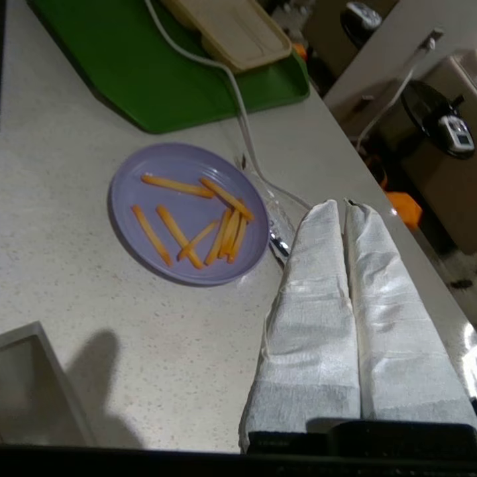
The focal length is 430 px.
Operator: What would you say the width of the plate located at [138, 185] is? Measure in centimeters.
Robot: I'd say 18.7 cm.
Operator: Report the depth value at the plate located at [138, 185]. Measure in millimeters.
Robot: Somewhere near 486 mm.
